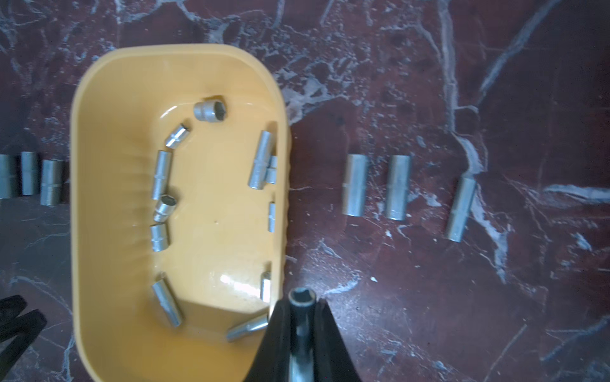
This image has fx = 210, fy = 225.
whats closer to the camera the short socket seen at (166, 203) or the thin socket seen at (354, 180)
The thin socket, by the look of it.
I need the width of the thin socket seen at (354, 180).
Somewhere near 1.8 centimeters.
